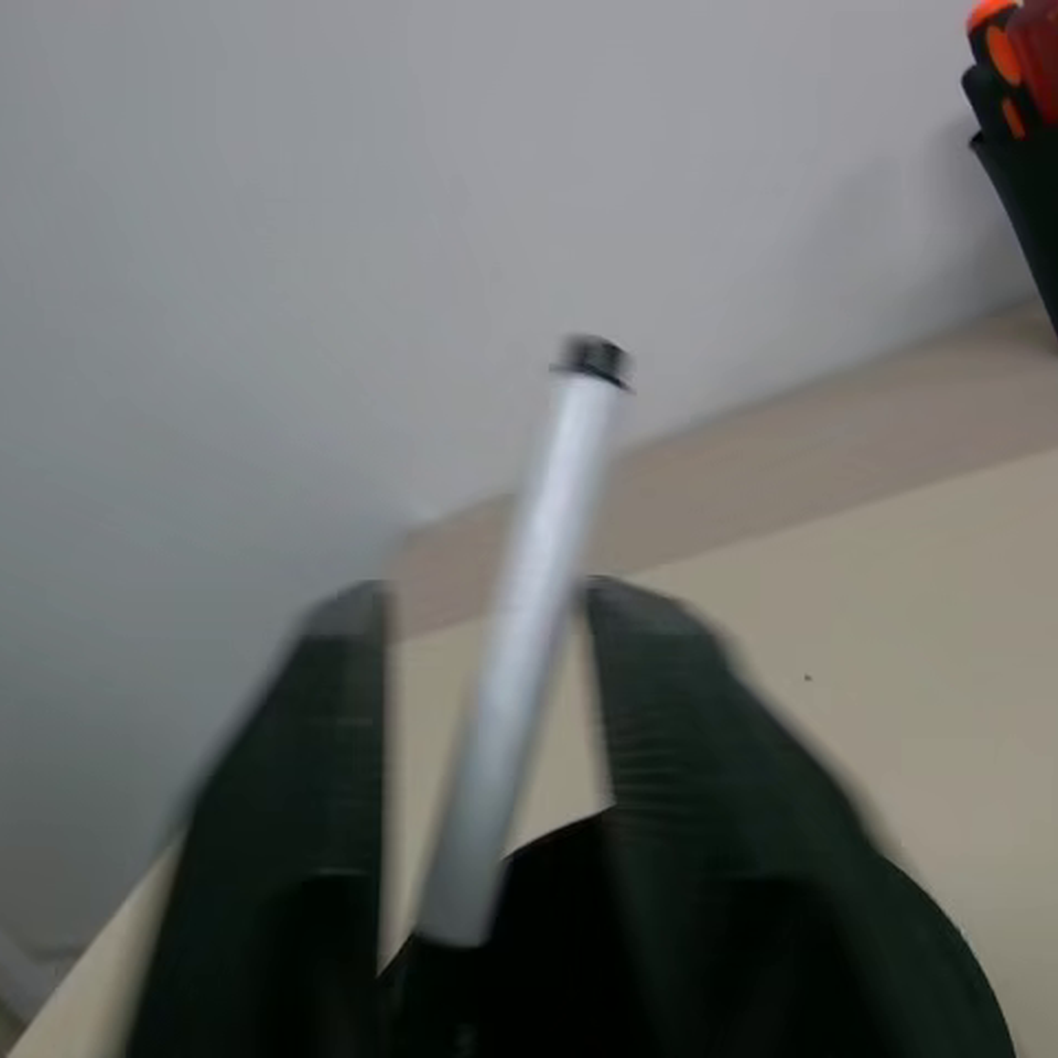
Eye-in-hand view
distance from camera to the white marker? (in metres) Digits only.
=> 0.105
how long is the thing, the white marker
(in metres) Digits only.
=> 0.074
